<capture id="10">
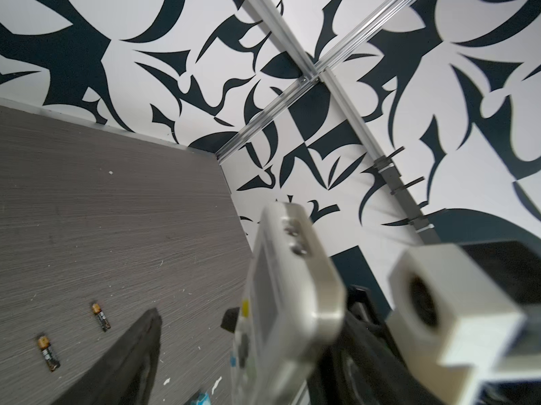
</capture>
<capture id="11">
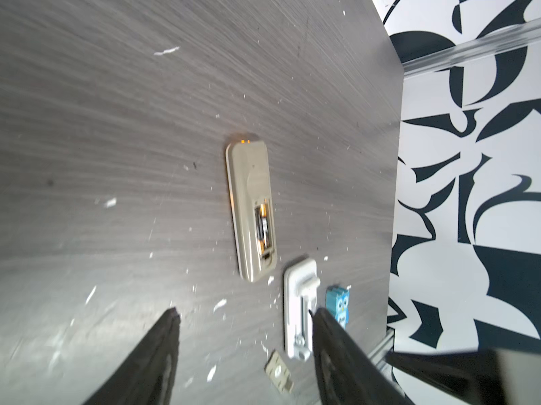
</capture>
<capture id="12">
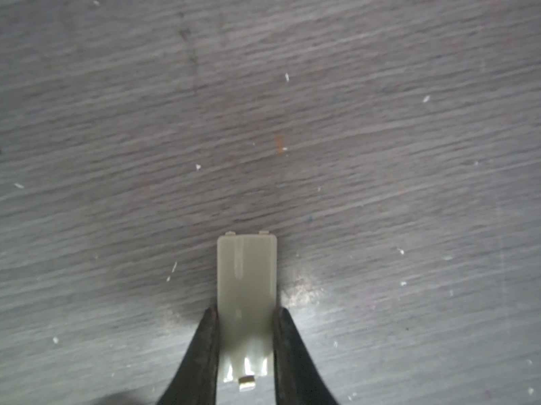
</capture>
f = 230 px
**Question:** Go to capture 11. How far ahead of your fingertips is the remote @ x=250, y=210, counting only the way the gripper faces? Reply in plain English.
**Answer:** 129 millimetres ahead.

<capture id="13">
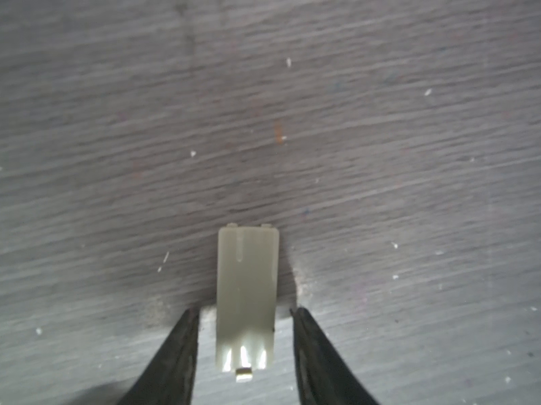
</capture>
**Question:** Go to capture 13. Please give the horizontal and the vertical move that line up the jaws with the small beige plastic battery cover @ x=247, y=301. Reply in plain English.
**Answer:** 2 millimetres to the right and 15 millimetres up should do it.

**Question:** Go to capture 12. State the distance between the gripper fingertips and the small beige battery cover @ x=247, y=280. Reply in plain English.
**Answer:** That's about 21 millimetres.

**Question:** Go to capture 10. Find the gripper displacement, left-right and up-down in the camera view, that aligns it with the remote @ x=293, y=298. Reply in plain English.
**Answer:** 15 millimetres to the right and 35 millimetres up in the tool frame.

